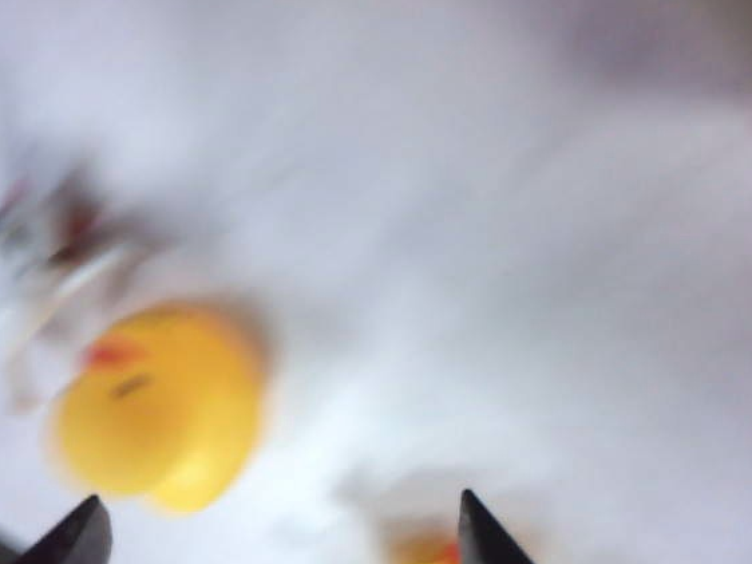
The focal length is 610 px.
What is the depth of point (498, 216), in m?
0.14
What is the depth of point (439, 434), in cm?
16.2
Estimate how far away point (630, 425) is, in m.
0.15
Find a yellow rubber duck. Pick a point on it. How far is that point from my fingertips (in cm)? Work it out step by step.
Where the fingertips would meet: at (288, 500), depth: about 9.6 cm
Yellow rubber duck: at (157, 419), depth: about 12.2 cm
Forward = object depth - fingertip depth = 12.2 - 9.6 = 2.6 cm
Right of the fingertips: about -2.8 cm
Down from the fingertips: about -0.6 cm
Straight-line distance = sqrt(forward^2 + right^2 + down^2) = sqrt(2.6^2 + (-2.8)^2 + (-0.6)^2) = 3.9 cm
